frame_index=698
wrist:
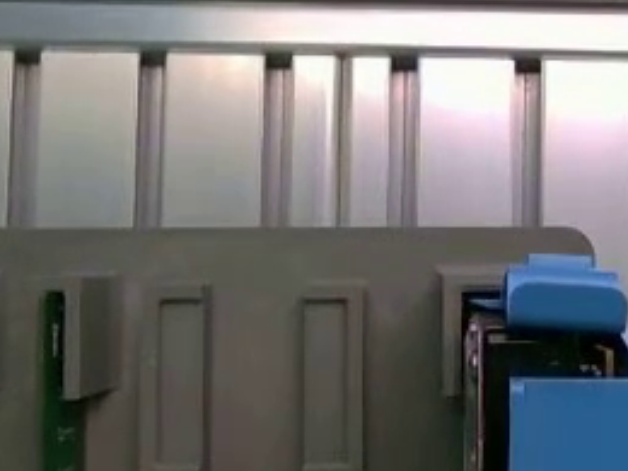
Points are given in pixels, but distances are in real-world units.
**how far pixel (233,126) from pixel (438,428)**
Approximately 113 millimetres.

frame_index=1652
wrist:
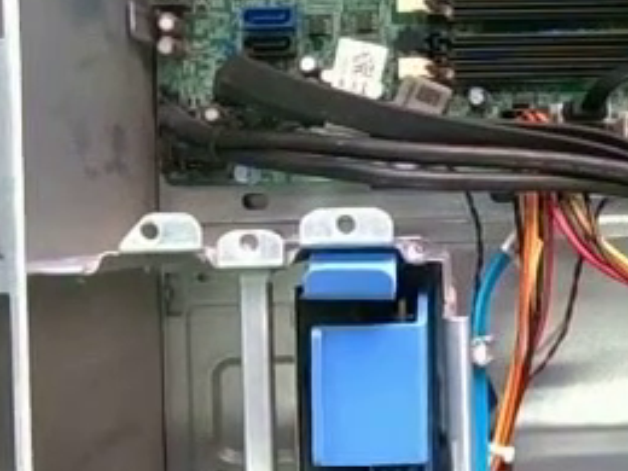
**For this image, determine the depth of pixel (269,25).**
Approximately 314 millimetres.

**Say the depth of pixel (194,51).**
Approximately 324 millimetres.

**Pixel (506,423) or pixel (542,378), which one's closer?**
Pixel (506,423).

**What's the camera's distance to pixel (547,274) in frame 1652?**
Approximately 256 millimetres.

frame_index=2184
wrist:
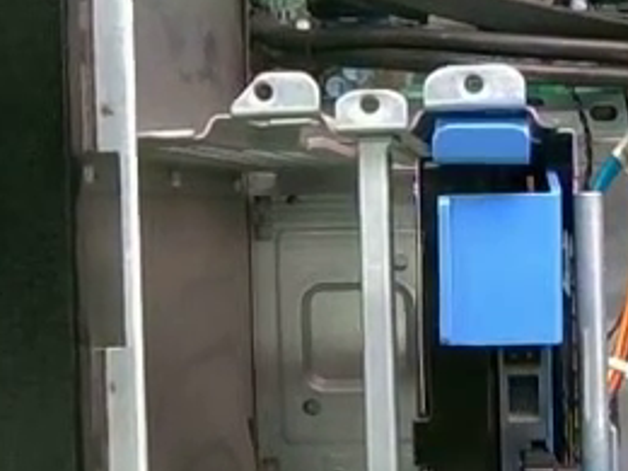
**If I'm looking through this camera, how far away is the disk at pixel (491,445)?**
Approximately 165 millimetres.

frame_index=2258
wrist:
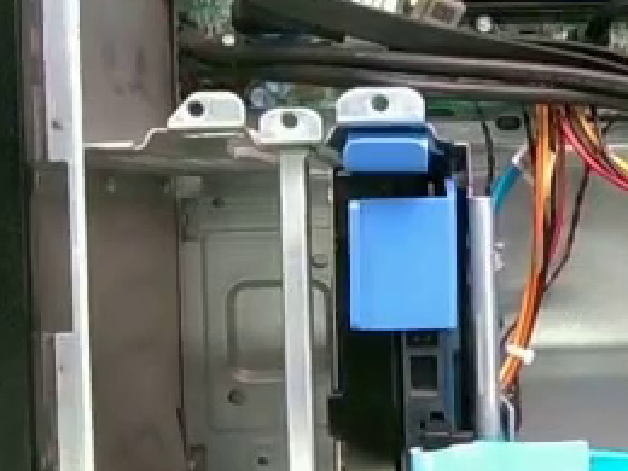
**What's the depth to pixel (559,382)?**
Approximately 339 millimetres.

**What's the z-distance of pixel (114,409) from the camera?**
Approximately 273 millimetres.

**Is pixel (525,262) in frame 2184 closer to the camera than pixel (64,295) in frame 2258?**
Yes.

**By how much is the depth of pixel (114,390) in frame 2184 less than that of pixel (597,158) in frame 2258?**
96 millimetres.

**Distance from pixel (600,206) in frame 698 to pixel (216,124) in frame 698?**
Approximately 123 millimetres.

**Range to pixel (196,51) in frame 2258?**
Approximately 309 millimetres.

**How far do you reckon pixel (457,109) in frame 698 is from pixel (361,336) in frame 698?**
Approximately 78 millimetres.

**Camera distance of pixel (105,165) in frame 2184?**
Approximately 163 millimetres.

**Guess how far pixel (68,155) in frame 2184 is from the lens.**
Approximately 158 millimetres.

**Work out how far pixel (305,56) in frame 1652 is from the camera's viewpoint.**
Approximately 309 millimetres.

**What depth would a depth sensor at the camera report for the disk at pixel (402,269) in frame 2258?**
Approximately 189 millimetres.

